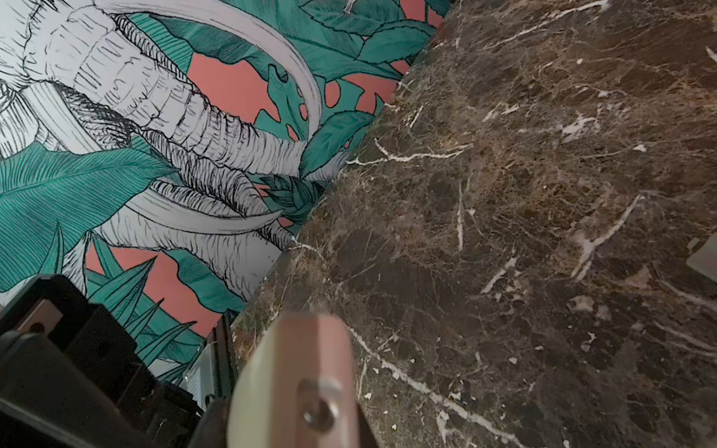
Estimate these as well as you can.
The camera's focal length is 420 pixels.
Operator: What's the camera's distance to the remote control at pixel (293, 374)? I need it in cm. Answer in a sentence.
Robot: The depth of the remote control at pixel (293, 374) is 7.1cm.
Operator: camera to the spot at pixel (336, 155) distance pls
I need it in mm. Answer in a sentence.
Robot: The z-distance from the camera to the spot at pixel (336, 155) is 817mm.
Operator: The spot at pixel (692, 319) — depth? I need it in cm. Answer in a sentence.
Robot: The distance between the lens and the spot at pixel (692, 319) is 28.0cm.
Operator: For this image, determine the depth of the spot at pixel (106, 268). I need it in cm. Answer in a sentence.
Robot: The spot at pixel (106, 268) lies at roughly 70.1cm from the camera.
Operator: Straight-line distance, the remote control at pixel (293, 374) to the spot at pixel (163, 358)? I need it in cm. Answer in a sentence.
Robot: The segment joining the remote control at pixel (293, 374) and the spot at pixel (163, 358) has a length of 84.4cm.
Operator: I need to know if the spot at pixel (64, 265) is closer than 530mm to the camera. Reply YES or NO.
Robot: NO
